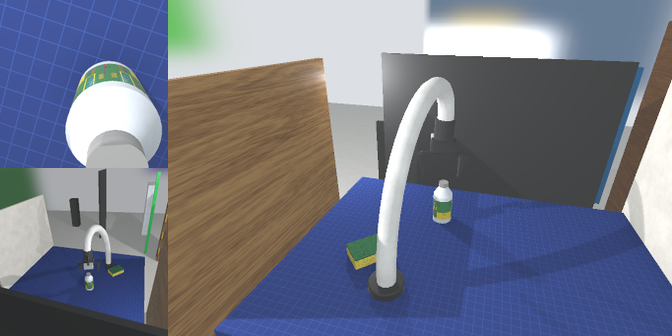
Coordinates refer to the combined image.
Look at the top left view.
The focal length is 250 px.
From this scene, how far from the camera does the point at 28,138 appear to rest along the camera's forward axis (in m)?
0.27

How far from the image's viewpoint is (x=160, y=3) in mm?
229

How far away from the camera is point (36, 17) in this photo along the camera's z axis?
239mm

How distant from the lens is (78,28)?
0.784ft

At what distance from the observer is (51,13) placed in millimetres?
237
